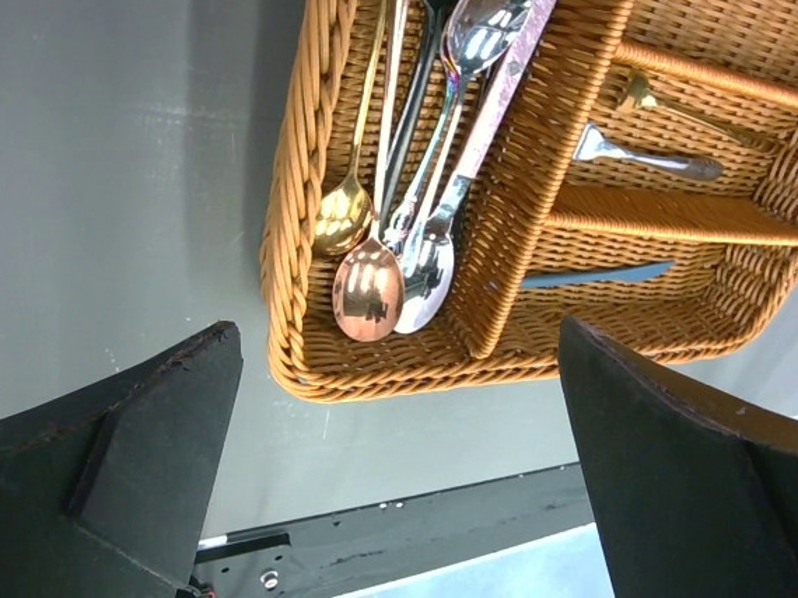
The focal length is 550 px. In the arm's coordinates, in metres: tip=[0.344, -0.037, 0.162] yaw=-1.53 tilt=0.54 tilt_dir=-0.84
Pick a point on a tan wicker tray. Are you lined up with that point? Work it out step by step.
Tan wicker tray: pixel (742, 234)
Going straight down, the gripper lands at: (305, 207)
Gap right in the picture ≈ 0.282 m
Gap up in the picture ≈ -0.075 m
Picture right, in the arm's axes = (cos(yaw), sin(yaw)) = (cos(-1.53), sin(-1.53)) = (0.041, -0.999)
Picture up, in the arm's axes = (-sin(yaw), cos(yaw)) = (0.999, 0.041)
Move = gap right · picture right + gap up · picture up = 0.282 · (0.041, -0.999) + (-0.075) · (0.999, 0.041) = (-0.063, -0.285) m
Goal = tip + move = (0.344, -0.037) + (-0.063, -0.285) = (0.281, -0.322) m
Distance to move = √((-0.063)² + (-0.285)²) = 0.292 m
Lined up (within 0.02 m)? 0.292 ≥ 0.02, so no
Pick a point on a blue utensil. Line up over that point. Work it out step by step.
Blue utensil: pixel (630, 275)
Going straight down, the gripper lands at: (305, 207)
Gap right in the picture ≈ 0.250 m
Gap up in the picture ≈ -0.125 m
Picture right, in the arm's axes = (cos(yaw), sin(yaw)) = (cos(-1.53), sin(-1.53)) = (0.041, -0.999)
Picture up, in the arm's axes = (-sin(yaw), cos(yaw)) = (0.999, 0.041)
Move = gap right · picture right + gap up · picture up = 0.250 · (0.041, -0.999) + (-0.125) · (0.999, 0.041) = (-0.115, -0.255) m
Goal = tip + move = (0.344, -0.037) + (-0.115, -0.255) = (0.229, -0.292) m
Distance to move = √((-0.115)² + (-0.255)²) = 0.280 m
Already lined up (within 0.02 m)? 0.280 ≥ 0.02, so no
